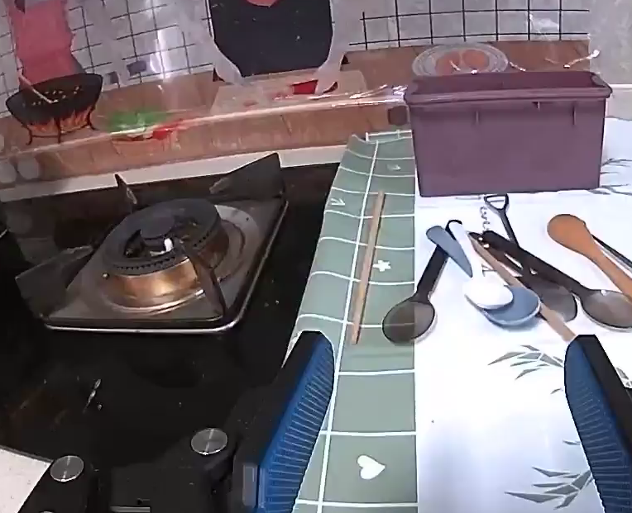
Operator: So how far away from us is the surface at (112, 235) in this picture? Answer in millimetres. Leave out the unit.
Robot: 468
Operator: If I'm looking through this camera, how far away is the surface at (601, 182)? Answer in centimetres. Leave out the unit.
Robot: 45.5
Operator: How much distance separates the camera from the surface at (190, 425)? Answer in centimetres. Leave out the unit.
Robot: 30.0
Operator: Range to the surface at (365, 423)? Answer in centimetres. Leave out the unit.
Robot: 28.1
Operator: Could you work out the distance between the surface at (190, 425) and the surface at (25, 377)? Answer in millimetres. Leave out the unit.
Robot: 174
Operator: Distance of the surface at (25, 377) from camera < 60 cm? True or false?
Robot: True.
